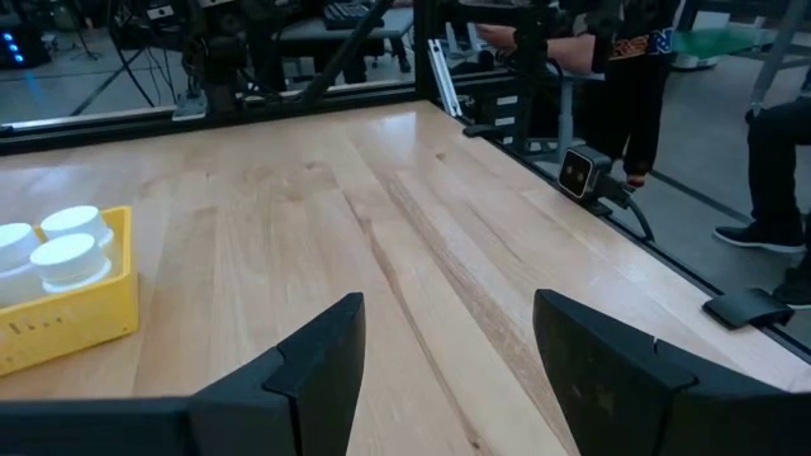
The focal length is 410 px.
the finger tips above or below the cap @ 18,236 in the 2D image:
below
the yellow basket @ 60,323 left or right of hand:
left
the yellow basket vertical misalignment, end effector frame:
4 inches down
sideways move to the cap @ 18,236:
11 inches left
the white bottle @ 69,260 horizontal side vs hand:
left
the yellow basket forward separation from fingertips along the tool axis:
5 inches
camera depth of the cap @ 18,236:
11 inches
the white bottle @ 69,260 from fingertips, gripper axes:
9 inches left, 2 inches down and 6 inches forward
